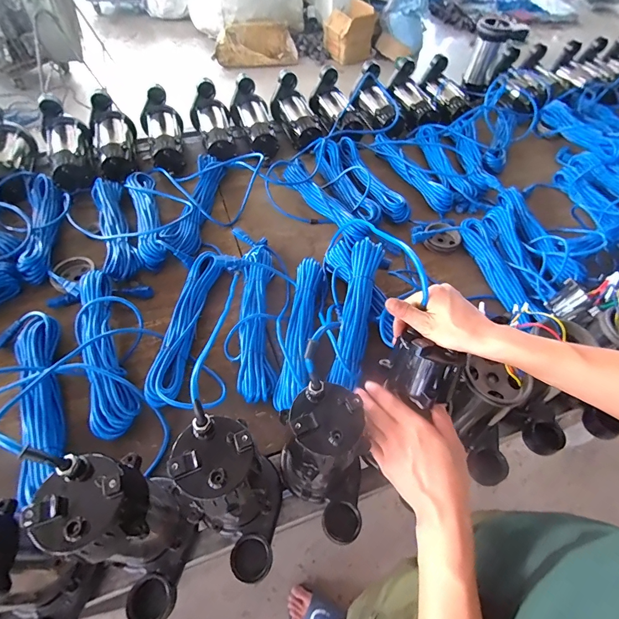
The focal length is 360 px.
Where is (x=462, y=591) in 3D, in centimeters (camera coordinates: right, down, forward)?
(13.7, 25.2, 31.9)

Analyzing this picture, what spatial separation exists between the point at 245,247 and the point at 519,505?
4.560ft

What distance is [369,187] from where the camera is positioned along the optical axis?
3.149 ft

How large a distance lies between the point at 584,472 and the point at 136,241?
1748 mm

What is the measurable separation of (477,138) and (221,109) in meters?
0.835

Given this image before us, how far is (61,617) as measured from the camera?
1.463 feet

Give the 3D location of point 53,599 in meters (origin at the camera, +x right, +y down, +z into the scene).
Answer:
(-0.324, 0.369, 0.453)

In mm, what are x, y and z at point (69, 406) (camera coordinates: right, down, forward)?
(-428, 173, 637)

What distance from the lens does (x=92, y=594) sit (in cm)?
48.0

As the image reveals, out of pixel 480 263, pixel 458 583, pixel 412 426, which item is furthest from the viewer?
pixel 480 263

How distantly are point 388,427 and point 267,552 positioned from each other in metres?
0.249

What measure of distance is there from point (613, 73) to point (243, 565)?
2.159 m

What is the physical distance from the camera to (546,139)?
1257 millimetres

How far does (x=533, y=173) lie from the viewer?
1.126 metres

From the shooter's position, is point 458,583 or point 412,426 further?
point 412,426

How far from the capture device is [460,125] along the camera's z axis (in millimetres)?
1182

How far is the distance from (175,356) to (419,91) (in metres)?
1.197

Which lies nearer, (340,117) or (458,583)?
(458,583)

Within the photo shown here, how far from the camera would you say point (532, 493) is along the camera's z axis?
1372 mm

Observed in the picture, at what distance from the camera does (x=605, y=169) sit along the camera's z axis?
108.1 centimetres

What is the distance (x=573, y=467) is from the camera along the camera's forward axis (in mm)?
1388

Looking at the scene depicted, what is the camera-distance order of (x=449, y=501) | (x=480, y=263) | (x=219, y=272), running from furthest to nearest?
1. (x=480, y=263)
2. (x=219, y=272)
3. (x=449, y=501)

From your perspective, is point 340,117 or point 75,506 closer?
point 75,506
